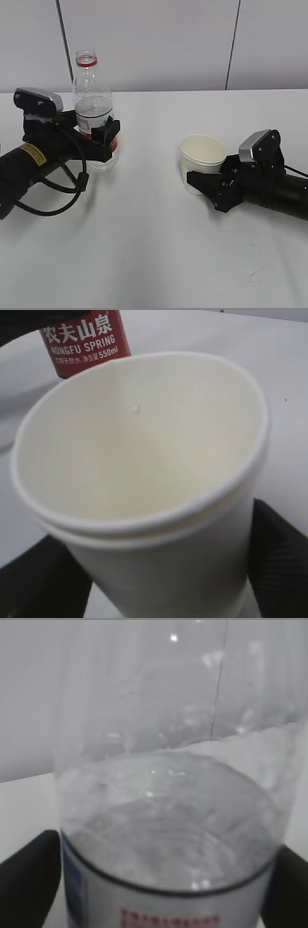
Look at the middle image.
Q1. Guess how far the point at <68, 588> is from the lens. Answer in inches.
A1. Looks like 3.6 in.

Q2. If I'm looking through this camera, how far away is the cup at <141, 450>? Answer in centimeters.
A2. Approximately 13.3 cm.

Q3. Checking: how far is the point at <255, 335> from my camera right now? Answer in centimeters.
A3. 37.7 cm or so.

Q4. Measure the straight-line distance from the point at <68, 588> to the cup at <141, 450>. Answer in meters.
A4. Roughly 0.061 m.

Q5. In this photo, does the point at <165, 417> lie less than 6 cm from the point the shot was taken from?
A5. no

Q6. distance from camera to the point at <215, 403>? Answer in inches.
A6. About 4.2 in.

